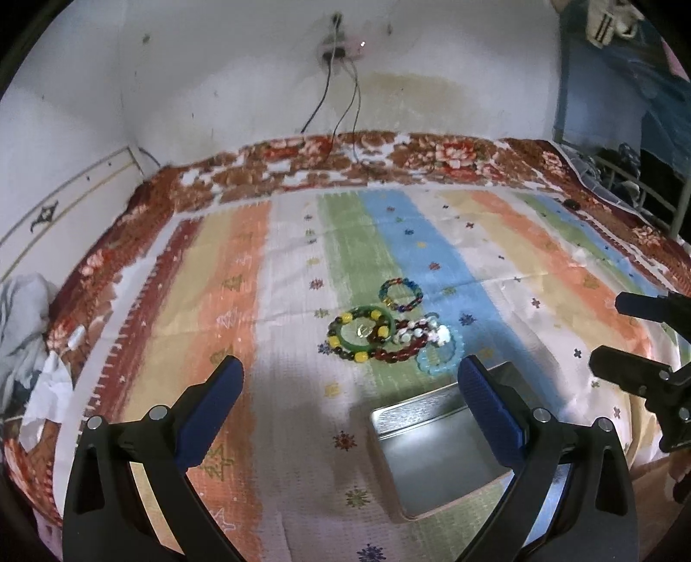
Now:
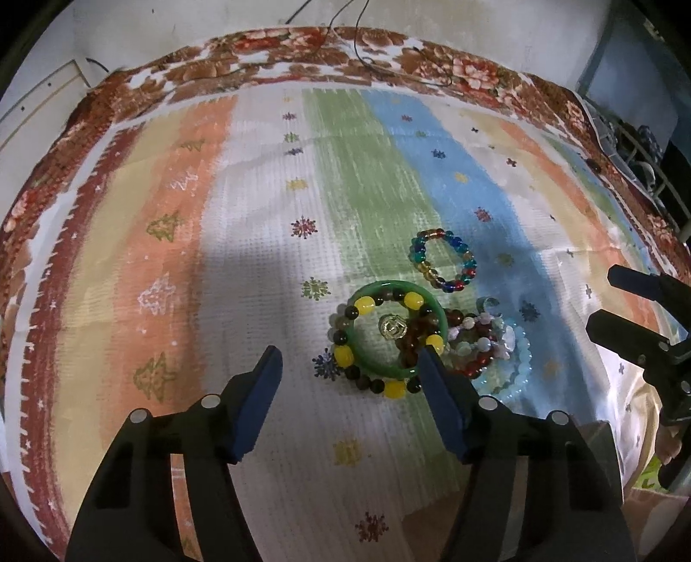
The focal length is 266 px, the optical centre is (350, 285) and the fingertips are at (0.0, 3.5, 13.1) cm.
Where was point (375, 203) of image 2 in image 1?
[359, 268]
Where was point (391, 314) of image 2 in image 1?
[364, 323]
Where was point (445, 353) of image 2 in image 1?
[393, 340]
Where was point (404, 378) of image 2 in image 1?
[365, 351]
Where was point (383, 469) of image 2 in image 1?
[353, 401]
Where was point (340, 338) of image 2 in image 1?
[331, 332]
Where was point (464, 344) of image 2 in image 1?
[406, 335]
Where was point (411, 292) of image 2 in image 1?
[374, 310]
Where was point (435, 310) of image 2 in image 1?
[387, 318]
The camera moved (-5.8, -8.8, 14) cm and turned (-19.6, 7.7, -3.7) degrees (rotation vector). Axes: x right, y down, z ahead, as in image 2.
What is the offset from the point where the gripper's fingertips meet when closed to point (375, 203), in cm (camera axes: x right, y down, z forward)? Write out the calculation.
Match in image 1: (359, 268)
Lens distortion: small
Without the rotation = (359, 268) rotated by (19.6, -7.7, 3.7) degrees = (326, 170)
Disparity in x = 326 - 375 = -49 px
Pixels from centre = 326 - 350 = -24 px
Depth = (focal length * move right - pixels from centre * move ahead) / disparity = (266 * (-5.8) - (-24) * 14) / (-49) = (-1542.8 - (-336)) / (-49) = -1206.8 / (-49) = 24.6 cm
Right of the camera ~ 2.4 cm
Down from the camera ~ -7.8 cm
From the fingertips = (right, down, depth) - fingertips = (2.4, -7.8, 24.6) - (0.0, 3.5, 13.1) = (2.4, -11.3, 11.5) cm
Between the fingers? no
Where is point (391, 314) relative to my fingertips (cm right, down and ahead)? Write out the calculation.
Match in image 1: (364, 323)
Lens distortion: small
Without the rotation = (364, 323) rotated by (19.6, -7.7, 3.7) degrees = (328, 231)
Disparity in y = 231 - 314 = -83 px
Pixels from centre = 231 - 285 = -54 px
Depth = (focal length * move down - pixels from centre * move ahead) / disparity = (266 * (-8.8) - (-54) * 14) / (-83) = (-2340.8 - (-756)) / (-83) = -1584.8 / (-83) = 19.1 cm
Right of the camera = (x - centre x) * depth / focal length = (391 - 350) * 19.1 / 266 = 2.9 cm
Down from the camera = (y - centre y) * depth / focal length = (314 - 285) * 19.1 / 266 = 2.1 cm
From the fingertips = (right, down, depth) - fingertips = (2.9, 2.1, 19.1) - (0.0, 3.5, 13.1) = (2.9, -1.4, 6.0) cm
Between the fingers? no
